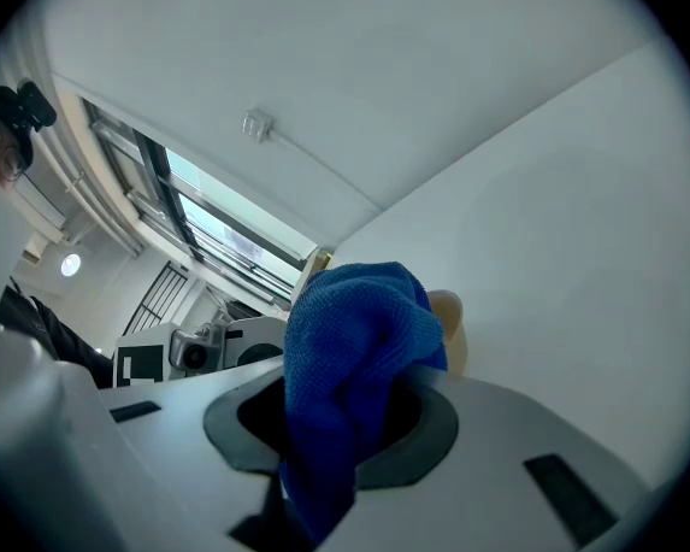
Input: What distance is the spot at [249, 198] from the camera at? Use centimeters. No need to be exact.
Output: Around 73 centimeters.
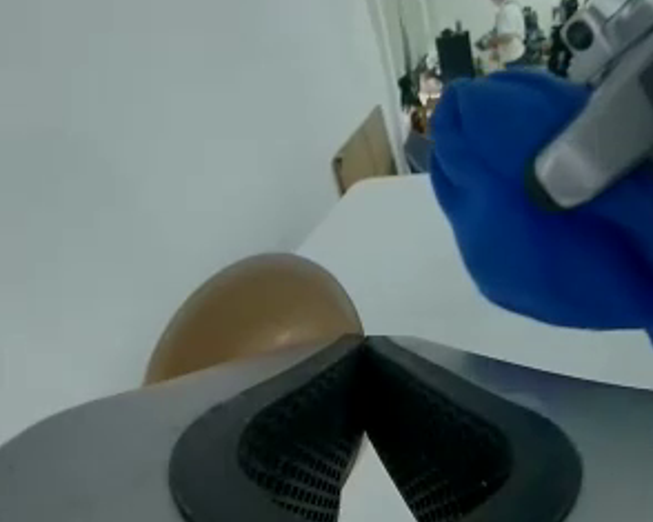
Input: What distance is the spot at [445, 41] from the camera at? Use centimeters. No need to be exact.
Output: Around 300 centimeters.
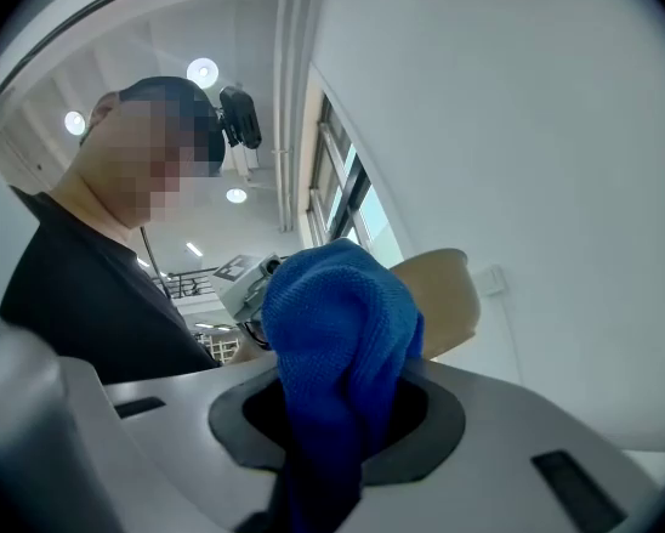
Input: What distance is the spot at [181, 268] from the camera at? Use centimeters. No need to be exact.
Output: Around 467 centimeters.
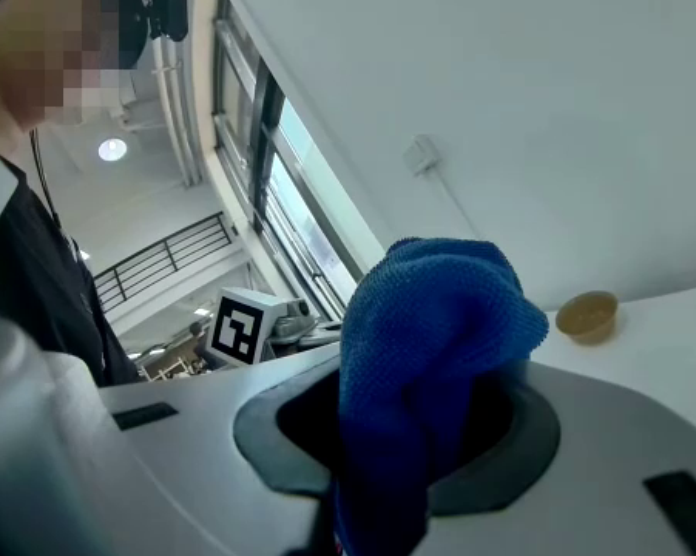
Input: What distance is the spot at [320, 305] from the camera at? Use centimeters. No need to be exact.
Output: Around 323 centimeters.
